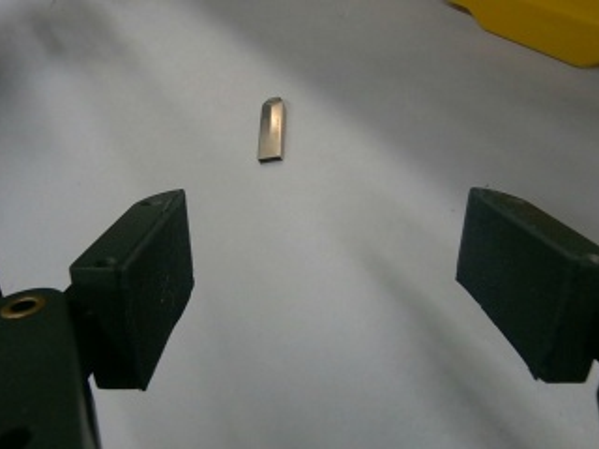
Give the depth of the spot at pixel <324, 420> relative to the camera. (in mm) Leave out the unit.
139
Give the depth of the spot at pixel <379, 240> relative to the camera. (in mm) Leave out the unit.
161
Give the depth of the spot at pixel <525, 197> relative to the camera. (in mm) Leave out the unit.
149
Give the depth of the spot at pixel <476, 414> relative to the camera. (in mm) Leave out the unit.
125
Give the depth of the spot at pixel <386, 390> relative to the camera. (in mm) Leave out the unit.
137
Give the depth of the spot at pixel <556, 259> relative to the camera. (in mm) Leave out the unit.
72
